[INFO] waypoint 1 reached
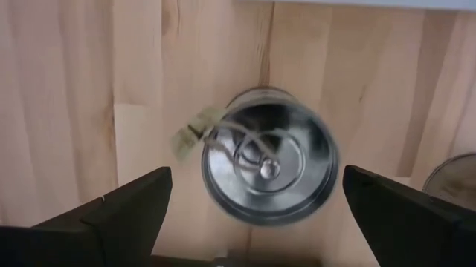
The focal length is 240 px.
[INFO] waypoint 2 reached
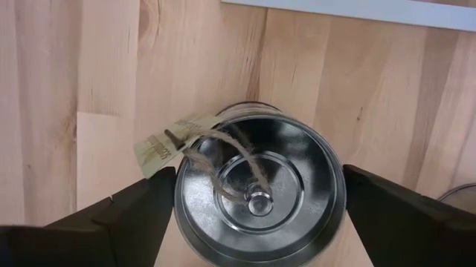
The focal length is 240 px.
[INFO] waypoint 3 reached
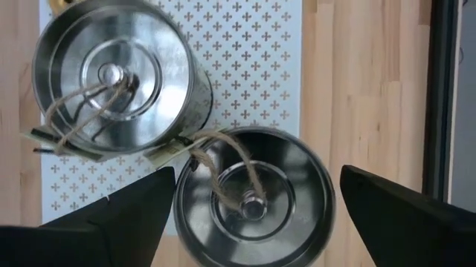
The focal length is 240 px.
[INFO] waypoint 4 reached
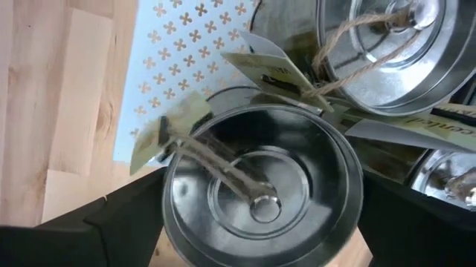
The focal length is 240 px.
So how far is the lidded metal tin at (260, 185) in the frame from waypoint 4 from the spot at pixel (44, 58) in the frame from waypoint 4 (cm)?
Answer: 29.7
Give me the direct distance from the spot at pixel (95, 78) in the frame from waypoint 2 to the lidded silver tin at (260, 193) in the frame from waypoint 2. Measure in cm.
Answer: 16.2
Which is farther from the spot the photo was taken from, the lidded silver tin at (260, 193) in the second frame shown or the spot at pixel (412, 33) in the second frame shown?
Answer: spot at pixel (412, 33) in the second frame shown
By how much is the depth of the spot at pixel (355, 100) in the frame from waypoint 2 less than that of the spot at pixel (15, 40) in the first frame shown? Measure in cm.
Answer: 3.1
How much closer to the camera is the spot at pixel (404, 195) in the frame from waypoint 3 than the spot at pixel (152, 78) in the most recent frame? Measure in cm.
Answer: 8.1
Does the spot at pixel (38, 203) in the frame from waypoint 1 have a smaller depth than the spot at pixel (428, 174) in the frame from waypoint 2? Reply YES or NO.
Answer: NO
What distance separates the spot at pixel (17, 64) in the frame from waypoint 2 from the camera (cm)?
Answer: 18.5
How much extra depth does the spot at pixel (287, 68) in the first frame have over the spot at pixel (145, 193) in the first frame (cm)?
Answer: 12.3
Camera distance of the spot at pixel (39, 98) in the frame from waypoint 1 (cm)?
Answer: 22.8
